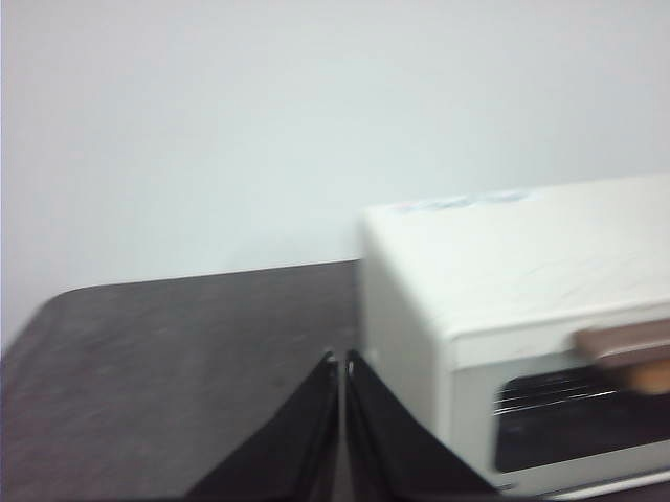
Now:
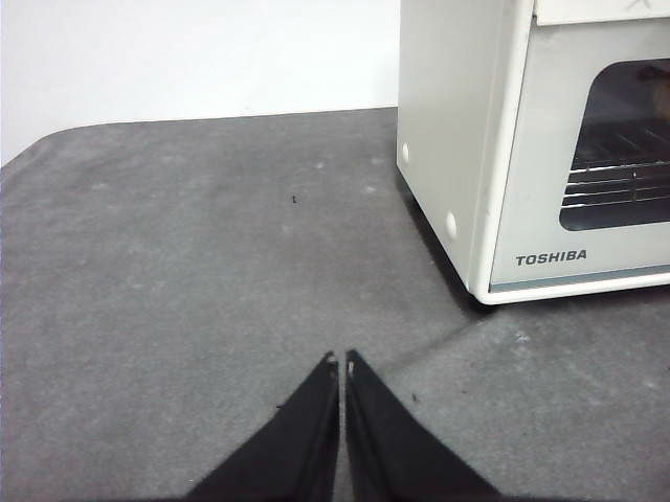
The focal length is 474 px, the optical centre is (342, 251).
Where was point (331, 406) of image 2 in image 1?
on the gripper
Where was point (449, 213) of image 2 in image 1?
hidden
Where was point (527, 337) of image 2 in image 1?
out of view
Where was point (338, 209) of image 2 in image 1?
hidden
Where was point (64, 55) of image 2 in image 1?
[67, 232]
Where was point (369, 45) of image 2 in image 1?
[337, 213]
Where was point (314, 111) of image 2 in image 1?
[291, 265]
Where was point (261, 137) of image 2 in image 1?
[245, 300]
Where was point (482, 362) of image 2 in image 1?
out of view
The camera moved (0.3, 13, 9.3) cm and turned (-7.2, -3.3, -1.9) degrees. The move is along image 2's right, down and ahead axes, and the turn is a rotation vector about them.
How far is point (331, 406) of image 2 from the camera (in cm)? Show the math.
Same point in image 1: it moves with the camera, so can't triangulate
Depth: about 9.2 cm
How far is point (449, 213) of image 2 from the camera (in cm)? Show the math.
Same point in image 1: hidden, so can't triangulate
Depth: about 30.5 cm
